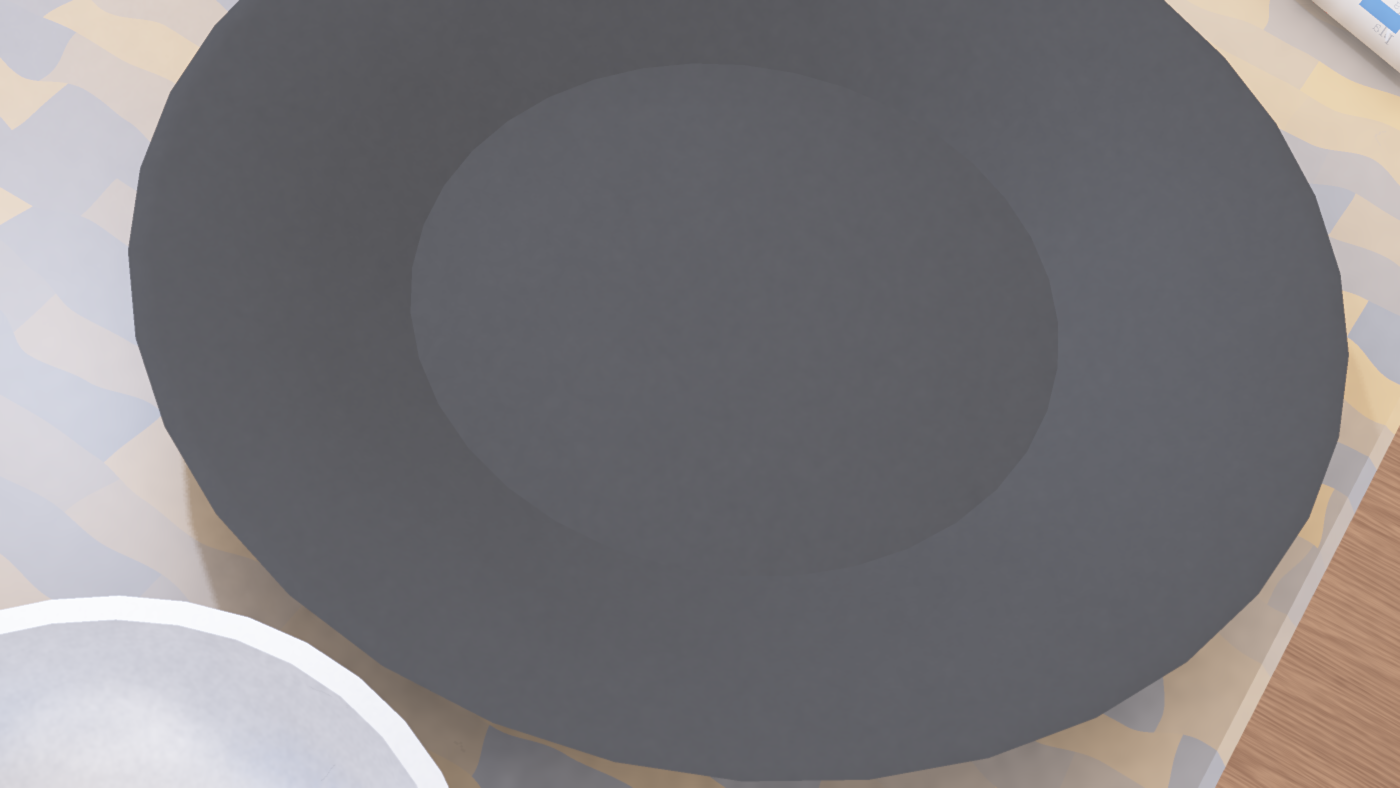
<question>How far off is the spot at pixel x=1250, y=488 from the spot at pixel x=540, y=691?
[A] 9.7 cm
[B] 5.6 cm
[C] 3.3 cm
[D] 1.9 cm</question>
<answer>A</answer>
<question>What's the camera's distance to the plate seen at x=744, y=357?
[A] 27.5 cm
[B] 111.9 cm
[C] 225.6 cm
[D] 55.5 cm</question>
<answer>A</answer>
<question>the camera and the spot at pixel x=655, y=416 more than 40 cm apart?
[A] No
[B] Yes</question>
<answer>A</answer>
